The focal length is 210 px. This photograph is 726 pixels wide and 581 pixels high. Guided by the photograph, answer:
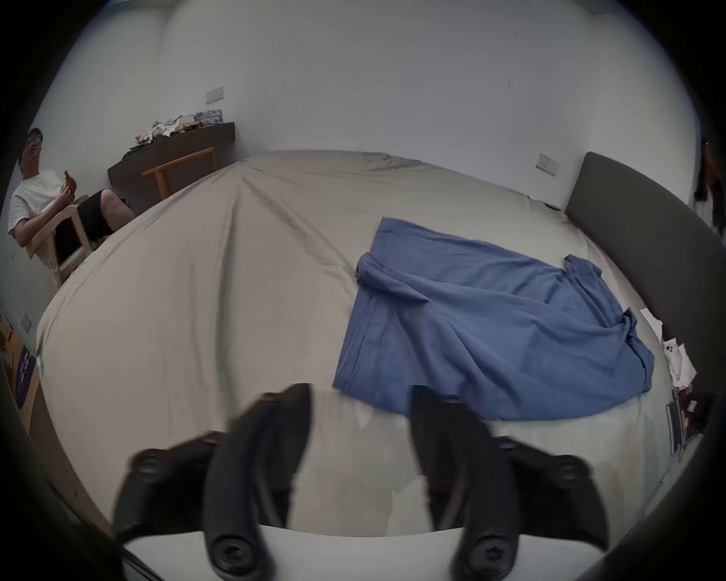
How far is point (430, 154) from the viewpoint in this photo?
39.74 inches

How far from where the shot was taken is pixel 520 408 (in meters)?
0.15

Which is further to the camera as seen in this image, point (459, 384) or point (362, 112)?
point (362, 112)

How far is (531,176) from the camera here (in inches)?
36.06

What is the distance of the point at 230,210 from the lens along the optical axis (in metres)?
0.41

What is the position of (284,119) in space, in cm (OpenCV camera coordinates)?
(-47.7, -103.4, 96.8)

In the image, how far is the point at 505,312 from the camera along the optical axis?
0.24 m

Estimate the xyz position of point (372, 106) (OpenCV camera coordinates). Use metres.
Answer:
(0.048, -0.996, 0.880)

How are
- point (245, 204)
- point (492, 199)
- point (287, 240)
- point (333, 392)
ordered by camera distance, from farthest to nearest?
point (492, 199) > point (245, 204) > point (287, 240) > point (333, 392)

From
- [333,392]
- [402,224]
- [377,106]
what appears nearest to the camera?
[333,392]

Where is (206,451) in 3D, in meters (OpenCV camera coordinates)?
(-0.055, 0.056, 0.048)

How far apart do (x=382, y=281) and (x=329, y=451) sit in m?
0.18

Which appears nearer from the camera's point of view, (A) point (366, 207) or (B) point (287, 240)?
(B) point (287, 240)

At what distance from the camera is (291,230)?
35.0cm

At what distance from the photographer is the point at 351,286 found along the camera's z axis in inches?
10.29

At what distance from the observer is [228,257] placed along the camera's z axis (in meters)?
0.29

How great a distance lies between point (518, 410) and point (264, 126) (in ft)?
5.34

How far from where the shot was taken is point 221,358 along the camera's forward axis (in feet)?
0.57

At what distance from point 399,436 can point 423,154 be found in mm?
1279

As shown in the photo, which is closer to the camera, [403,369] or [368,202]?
[403,369]

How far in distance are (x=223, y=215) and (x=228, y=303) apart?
28.7cm

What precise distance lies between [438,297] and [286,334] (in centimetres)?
17.6

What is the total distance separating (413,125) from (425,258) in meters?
1.05
